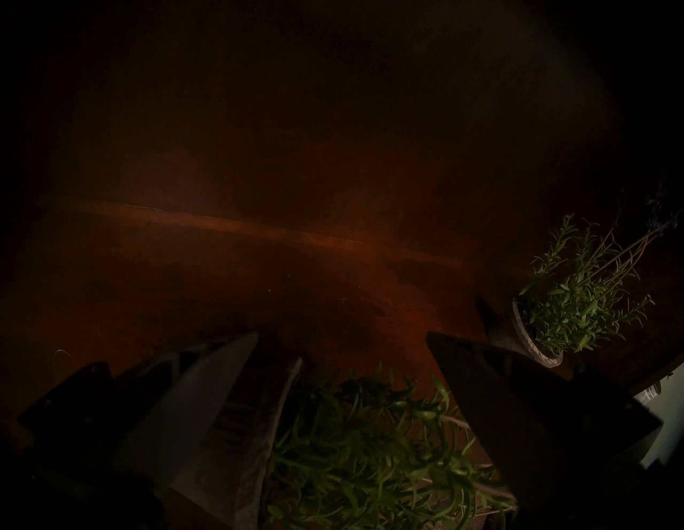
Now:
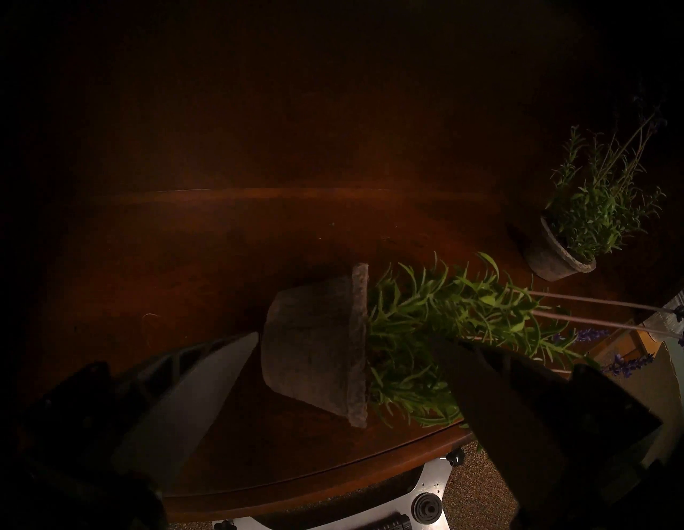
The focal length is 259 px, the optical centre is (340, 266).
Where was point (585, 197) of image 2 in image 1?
[564, 295]
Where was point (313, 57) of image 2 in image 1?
[294, 91]
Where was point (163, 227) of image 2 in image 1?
[97, 247]
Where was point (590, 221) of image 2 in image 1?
[565, 320]
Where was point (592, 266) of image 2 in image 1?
[558, 361]
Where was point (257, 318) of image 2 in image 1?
hidden
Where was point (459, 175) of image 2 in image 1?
[436, 239]
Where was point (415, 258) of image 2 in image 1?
[372, 326]
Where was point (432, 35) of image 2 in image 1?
[435, 90]
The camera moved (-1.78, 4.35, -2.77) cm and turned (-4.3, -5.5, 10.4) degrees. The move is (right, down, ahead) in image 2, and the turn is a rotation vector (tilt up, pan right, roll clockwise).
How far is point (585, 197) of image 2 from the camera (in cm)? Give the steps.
Match in image 1: (564, 295)
Lens distortion: too large to triangulate
Depth ≈ 23.0 cm
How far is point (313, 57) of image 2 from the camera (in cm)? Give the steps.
Match in image 1: (294, 91)
Lens distortion: too large to triangulate
Depth ≈ 20.3 cm
